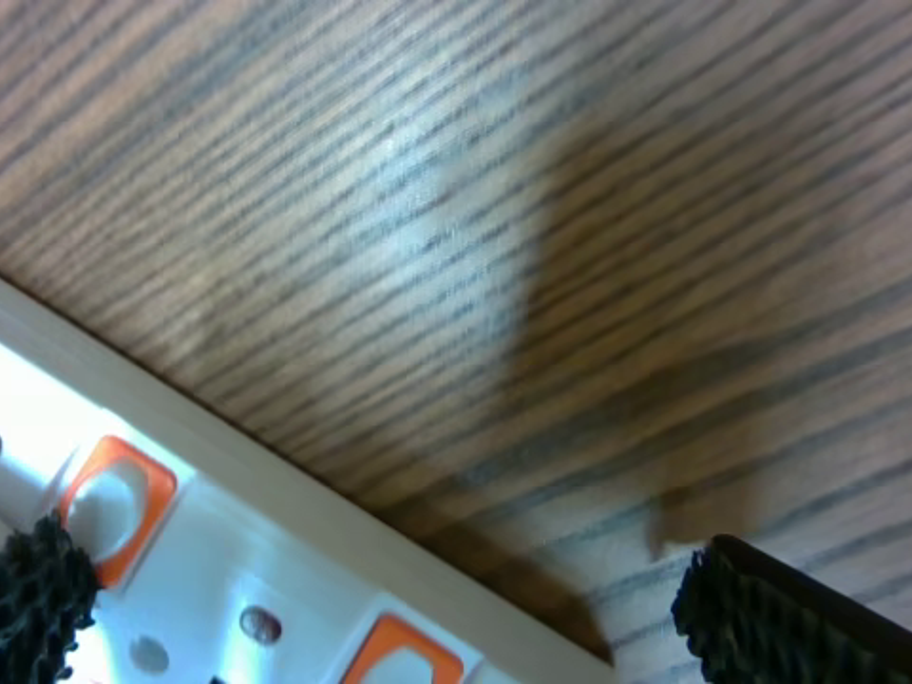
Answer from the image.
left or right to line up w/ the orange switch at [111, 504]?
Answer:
Left, that's it.
